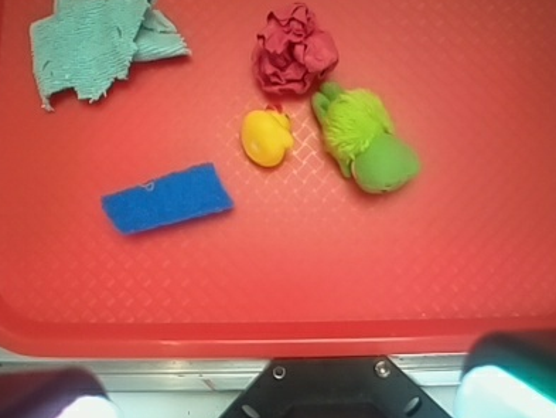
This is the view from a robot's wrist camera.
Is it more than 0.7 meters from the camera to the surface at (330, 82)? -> no
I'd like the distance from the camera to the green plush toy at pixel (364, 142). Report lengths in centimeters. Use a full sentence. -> The green plush toy at pixel (364, 142) appears at a camera distance of 26.0 centimeters.
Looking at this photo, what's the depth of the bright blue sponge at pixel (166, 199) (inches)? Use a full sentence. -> From where the picture was taken, the bright blue sponge at pixel (166, 199) is about 10.7 inches away.
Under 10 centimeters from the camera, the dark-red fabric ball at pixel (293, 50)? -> no
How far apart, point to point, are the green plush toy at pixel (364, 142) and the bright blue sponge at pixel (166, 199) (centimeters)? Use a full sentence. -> The distance from the green plush toy at pixel (364, 142) to the bright blue sponge at pixel (166, 199) is 11.7 centimeters.
